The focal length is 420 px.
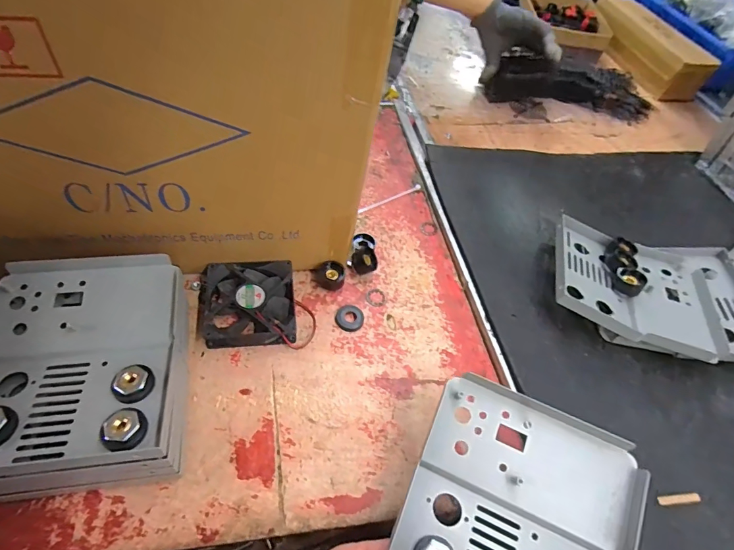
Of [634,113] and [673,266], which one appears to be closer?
[673,266]

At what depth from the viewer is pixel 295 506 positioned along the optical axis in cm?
34.4

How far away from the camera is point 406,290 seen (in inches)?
19.66

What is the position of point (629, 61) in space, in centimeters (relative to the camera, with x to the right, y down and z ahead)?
(56.8, -46.8, 97.0)

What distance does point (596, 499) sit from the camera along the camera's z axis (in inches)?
13.09

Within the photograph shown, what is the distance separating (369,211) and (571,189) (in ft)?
1.06

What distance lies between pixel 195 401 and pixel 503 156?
575 mm

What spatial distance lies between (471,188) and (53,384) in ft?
1.78

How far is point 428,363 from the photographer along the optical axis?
44.5 centimetres

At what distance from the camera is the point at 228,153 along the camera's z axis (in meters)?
0.35

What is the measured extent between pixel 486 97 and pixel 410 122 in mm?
207

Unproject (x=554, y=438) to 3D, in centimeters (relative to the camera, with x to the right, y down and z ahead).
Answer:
(14.8, 13.1, 34.8)

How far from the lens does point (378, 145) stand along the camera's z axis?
0.66 meters

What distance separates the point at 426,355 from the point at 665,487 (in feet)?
0.73

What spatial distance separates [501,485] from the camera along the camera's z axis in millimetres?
334

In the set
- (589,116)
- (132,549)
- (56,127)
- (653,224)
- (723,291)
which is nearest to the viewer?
(132,549)

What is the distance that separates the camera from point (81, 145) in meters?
0.38

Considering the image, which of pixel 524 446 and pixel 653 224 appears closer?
pixel 524 446

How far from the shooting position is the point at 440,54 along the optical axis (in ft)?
3.00

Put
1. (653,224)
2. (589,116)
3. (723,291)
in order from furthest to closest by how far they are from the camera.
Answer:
1. (589,116)
2. (653,224)
3. (723,291)

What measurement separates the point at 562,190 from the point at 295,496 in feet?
1.86

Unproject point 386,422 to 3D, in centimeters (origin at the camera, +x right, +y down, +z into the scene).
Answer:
(1.7, 14.1, 40.0)

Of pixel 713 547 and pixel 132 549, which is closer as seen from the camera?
pixel 132 549
